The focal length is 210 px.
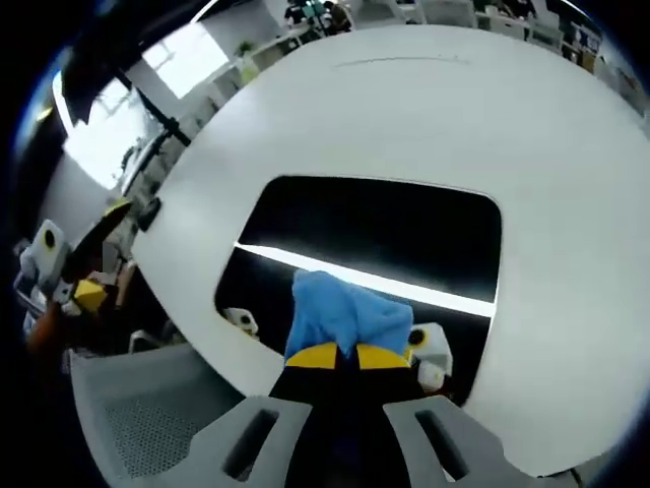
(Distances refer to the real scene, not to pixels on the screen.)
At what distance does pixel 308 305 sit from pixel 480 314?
0.105 m

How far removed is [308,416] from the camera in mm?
52

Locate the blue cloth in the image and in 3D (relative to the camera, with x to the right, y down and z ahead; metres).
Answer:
(345,315), at (0.005, 0.035, 0.108)

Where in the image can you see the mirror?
[406,234]

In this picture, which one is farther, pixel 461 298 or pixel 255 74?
pixel 255 74

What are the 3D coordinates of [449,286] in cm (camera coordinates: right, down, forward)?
(7.1, 2.4, 11.9)

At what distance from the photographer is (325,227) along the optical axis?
172mm

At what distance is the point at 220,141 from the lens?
1.250 ft

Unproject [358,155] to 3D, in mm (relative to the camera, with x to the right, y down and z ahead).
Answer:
(22, -94, 202)

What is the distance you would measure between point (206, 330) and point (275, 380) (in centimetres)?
9.9

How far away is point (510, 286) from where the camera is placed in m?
0.107

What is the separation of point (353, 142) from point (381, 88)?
0.462 ft

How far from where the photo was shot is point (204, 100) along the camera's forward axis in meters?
3.126

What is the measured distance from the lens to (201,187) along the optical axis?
31.3 cm

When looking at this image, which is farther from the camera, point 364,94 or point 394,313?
point 364,94

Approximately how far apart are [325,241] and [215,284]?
0.132 metres

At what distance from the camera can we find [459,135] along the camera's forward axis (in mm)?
171

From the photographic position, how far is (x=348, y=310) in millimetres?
110

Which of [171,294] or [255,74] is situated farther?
[255,74]
